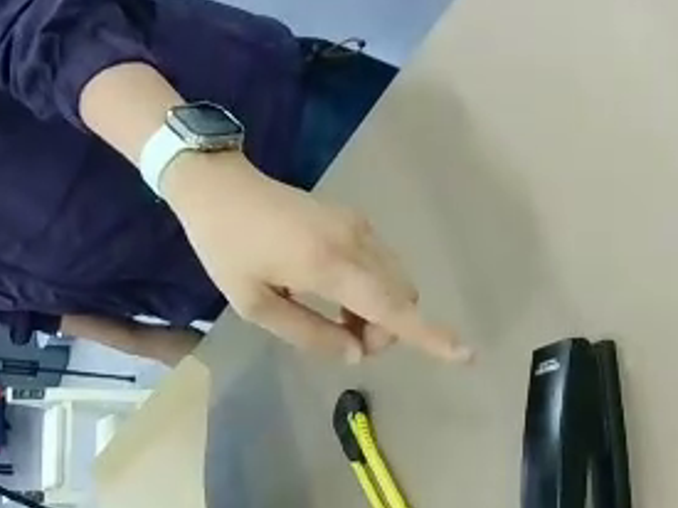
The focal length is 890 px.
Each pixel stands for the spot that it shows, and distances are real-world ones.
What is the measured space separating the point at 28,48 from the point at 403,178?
269mm

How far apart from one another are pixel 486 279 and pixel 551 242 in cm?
5.8

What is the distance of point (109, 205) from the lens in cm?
78.7

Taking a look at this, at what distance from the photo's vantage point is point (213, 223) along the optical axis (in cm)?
46.7

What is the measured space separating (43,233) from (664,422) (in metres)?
0.560

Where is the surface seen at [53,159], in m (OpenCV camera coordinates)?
(-0.246, -0.087, 0.750)

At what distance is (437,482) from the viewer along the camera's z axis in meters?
0.548

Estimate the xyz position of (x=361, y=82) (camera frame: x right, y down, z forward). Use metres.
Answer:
(0.025, -0.173, 0.894)

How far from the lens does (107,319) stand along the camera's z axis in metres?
0.919

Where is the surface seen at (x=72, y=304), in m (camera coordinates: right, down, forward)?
(-0.261, 0.047, 0.852)

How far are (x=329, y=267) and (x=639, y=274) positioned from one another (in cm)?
15.8

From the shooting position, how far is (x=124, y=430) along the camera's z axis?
31.92 inches

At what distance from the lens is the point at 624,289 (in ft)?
1.463

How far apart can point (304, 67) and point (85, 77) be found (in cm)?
35.7

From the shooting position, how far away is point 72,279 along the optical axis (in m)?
0.813

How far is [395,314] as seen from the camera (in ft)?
1.467

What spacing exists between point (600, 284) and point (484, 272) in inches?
3.74

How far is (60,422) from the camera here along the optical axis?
3.071m
